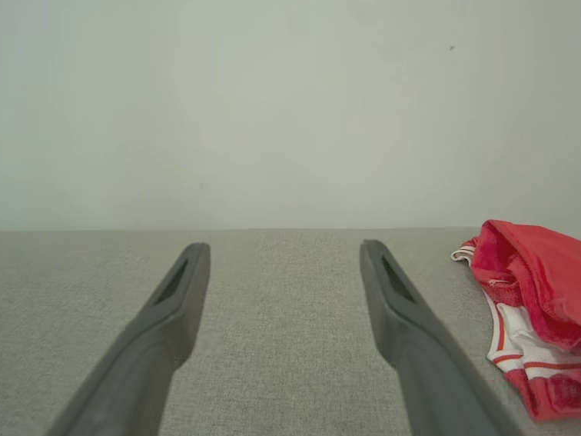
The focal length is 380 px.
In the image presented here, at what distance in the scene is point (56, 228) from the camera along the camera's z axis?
0.689m

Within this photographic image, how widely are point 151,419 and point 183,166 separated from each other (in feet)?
1.944

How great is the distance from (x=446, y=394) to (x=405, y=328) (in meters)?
0.018

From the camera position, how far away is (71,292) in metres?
0.342

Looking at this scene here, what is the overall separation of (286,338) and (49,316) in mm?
203

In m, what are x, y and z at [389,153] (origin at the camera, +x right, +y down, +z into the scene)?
(0.156, -0.102, 0.593)

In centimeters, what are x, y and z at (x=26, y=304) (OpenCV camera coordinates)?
(-23.4, 7.6, 32.7)

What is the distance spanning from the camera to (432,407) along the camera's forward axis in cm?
6.4

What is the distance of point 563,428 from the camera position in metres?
0.208

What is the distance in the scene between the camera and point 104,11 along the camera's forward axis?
548mm

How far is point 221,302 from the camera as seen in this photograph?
320mm

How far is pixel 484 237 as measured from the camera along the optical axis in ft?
1.167

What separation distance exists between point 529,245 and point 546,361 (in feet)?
0.379

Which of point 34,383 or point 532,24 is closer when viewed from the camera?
point 34,383

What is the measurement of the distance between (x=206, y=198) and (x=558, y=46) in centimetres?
57.2

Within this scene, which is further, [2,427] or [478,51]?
[478,51]

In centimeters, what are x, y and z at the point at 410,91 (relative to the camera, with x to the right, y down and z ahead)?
(17.6, -18.5, 55.7)

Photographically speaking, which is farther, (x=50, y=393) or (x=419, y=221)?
(x=419, y=221)

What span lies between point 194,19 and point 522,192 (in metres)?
0.569

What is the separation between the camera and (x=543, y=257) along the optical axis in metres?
0.301

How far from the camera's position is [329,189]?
24.55 inches

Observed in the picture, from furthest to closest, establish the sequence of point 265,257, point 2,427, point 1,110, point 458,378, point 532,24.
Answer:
point 1,110 > point 532,24 > point 265,257 > point 2,427 > point 458,378

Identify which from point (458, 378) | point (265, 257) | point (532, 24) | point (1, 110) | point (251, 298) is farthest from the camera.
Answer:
point (1, 110)
